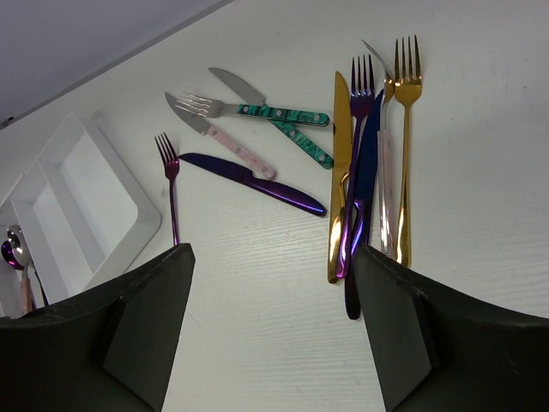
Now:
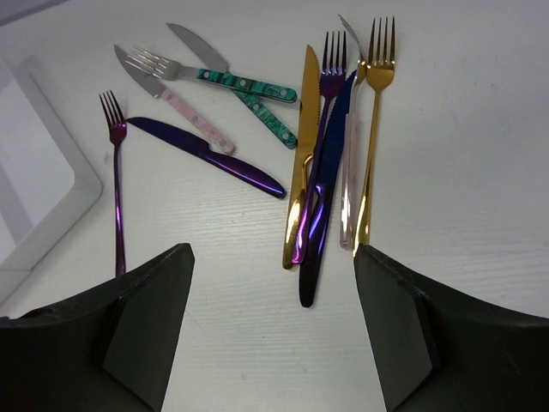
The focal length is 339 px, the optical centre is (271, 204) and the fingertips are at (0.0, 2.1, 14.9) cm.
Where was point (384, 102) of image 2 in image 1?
[414, 115]
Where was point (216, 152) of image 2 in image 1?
[259, 178]
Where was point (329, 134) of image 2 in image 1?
[363, 151]
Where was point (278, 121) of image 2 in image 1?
[314, 144]
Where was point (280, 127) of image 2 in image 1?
[316, 150]
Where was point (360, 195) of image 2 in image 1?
[398, 207]
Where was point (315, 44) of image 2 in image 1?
[343, 69]
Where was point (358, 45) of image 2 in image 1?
[384, 66]
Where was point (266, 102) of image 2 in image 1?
[301, 128]
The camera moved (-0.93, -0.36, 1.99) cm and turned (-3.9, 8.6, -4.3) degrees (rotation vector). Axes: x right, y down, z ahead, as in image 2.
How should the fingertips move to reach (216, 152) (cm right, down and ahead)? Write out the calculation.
Same point in image 1: (259, 178)
Lens distortion: small
Corrected for the turn = (259, 178) rotated by (3.9, -8.6, 4.3) degrees = (210, 151)
Parallax in x = 210 - 216 = -6 px, too small to triangulate
Estimated depth ~ 33.6 cm
Right of the camera = (x - centre x) * depth / focal length = (216 - 271) * 33.6 / 339 = -5.5 cm
Down from the camera = (y - centre y) * depth / focal length = (152 - 204) * 33.6 / 339 = -5.2 cm
From the fingertips = (right, down, depth) - fingertips = (-5.5, -5.2, 33.6) - (0.0, 2.1, 14.9) = (-5.5, -7.3, 18.7) cm
Is that point where the fingertips would close? no
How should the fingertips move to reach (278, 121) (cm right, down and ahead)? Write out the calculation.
Same point in image 1: (314, 144)
Lens distortion: small
Corrected for the turn = (314, 144) rotated by (3.9, -8.6, 4.3) degrees = (268, 122)
Parallax in x = 268 - 278 = -10 px
Pixels from centre = 268 - 271 = -3 px
Depth = (focal length * move right - pixels from centre * move ahead) / parallax = (339 * (-0.93) - (-3) * 1.99) / (-10) = (-315.27 - (-5.97)) / (-10) = -309.3 / (-10) = 30.9 cm
Right of the camera = (x - centre x) * depth / focal length = (278 - 271) * 30.9 / 339 = 0.6 cm
Down from the camera = (y - centre y) * depth / focal length = (121 - 204) * 30.9 / 339 = -7.6 cm
From the fingertips = (right, down, depth) - fingertips = (0.6, -7.6, 30.9) - (0.0, 2.1, 14.9) = (0.6, -9.7, 16.0) cm
Is that point where the fingertips would close? no
